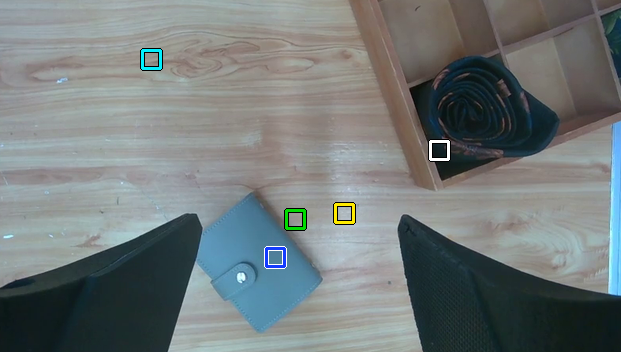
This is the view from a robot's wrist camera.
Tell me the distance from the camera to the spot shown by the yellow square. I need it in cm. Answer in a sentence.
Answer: The spot shown by the yellow square is at a depth of 32.4 cm.
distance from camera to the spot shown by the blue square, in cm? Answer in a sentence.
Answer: The distance from the camera to the spot shown by the blue square is 29.9 cm.
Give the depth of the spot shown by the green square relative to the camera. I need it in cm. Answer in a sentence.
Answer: In this image, the depth of the spot shown by the green square is roughly 32.2 cm.
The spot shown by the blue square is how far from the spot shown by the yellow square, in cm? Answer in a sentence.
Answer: The distance of the spot shown by the yellow square from the spot shown by the blue square is about 7.6 cm.
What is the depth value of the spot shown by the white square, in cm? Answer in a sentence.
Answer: The spot shown by the white square has a depth from the camera of 27.1 cm.
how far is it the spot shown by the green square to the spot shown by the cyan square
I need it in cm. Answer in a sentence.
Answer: Taking depth into account, the spot shown by the green square and the spot shown by the cyan square are 19.8 cm apart.
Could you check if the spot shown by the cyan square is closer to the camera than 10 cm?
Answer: no
